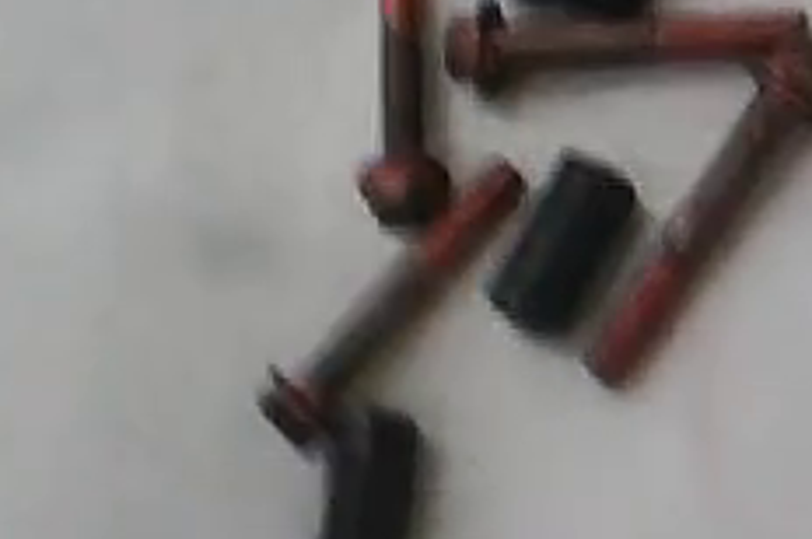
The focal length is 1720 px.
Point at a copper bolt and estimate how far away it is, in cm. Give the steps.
Position in the image: (491, 50)
Edge pixels: (446, 45), (782, 45)
Size in pixels = 782 - 446 = 336 px
Actual size: about 7.3 cm
Distance = focal length * actual size / size in pixels = 1720 * 7.3 / 336 = 37.4 cm
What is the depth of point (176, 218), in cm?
41.2
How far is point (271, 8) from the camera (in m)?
0.42
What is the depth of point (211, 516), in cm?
38.4
